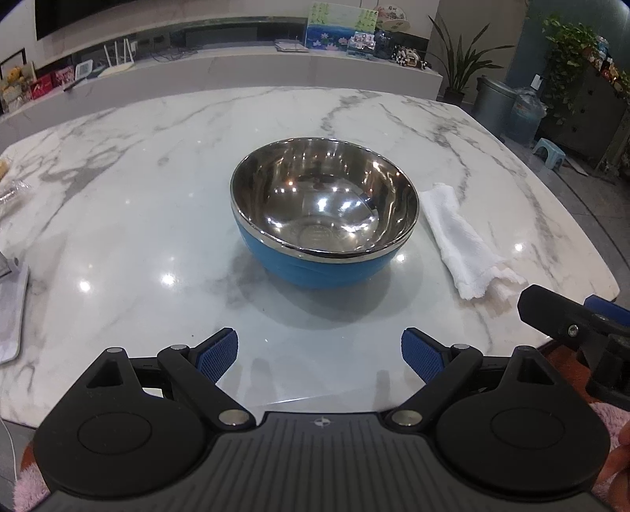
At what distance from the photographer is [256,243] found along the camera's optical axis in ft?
0.541

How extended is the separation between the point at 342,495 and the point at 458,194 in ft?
1.161

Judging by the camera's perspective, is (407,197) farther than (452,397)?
Yes

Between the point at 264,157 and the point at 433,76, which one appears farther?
the point at 433,76

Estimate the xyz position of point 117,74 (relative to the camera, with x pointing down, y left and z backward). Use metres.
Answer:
(-0.885, 0.954, -0.910)

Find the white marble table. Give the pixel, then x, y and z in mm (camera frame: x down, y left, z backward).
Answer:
(138, 189), at (-78, 194, -263)

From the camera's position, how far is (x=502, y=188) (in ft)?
1.179

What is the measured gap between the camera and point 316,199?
226 mm

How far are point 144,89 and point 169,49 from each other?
1.021ft

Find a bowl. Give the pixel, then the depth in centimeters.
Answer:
[323,213], 22.6 centimeters

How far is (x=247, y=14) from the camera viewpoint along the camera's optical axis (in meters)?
1.066

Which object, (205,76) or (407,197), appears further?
(205,76)

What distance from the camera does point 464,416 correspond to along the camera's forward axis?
0.051 m

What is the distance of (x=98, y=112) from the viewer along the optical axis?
40.3cm

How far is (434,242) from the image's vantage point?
26.4 cm

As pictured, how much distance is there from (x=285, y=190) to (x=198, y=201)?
0.323ft

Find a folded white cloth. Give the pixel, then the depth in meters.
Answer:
(461,240), 0.245 meters

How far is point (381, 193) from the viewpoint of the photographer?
21.6 cm

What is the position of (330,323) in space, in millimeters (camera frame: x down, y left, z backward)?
(41, -6, -198)

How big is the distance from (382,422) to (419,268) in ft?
0.654
